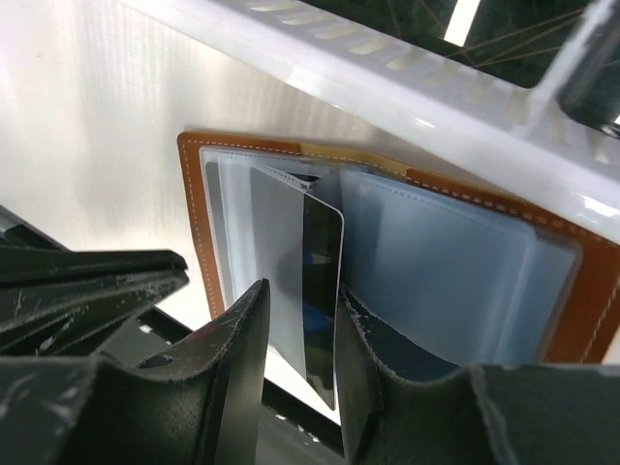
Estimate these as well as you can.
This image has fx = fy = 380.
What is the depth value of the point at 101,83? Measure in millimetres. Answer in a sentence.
The depth is 171 mm.
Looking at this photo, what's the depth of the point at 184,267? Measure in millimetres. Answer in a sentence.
The camera is 155 mm from the point at 184,267.
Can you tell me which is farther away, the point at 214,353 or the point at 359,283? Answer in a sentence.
The point at 359,283 is the farther one.
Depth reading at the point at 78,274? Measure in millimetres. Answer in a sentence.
Its depth is about 129 mm.
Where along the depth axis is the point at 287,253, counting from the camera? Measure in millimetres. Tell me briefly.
About 137 mm from the camera.
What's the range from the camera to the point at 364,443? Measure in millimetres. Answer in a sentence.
The depth is 70 mm.
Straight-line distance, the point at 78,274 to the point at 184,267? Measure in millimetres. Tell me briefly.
Somewhere around 38 mm.
